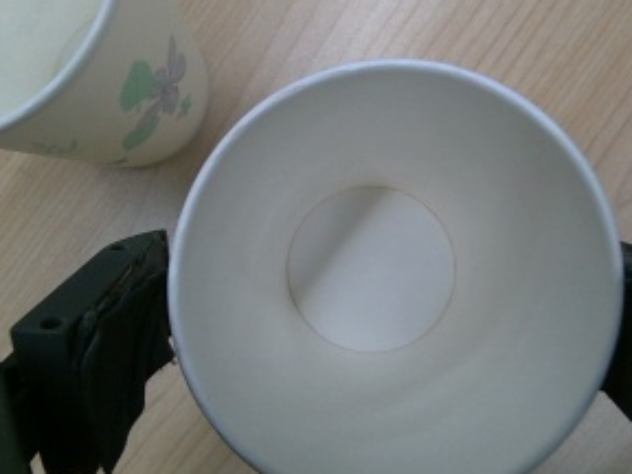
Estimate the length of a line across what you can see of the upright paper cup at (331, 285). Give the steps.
Physical size ≈ 7.3 cm
Edge pixels: (170, 285), (622, 285)
Size in pixels = 622 − 170 = 452 px
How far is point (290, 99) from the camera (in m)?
0.078
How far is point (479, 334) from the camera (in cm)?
10.7
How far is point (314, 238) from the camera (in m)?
0.150
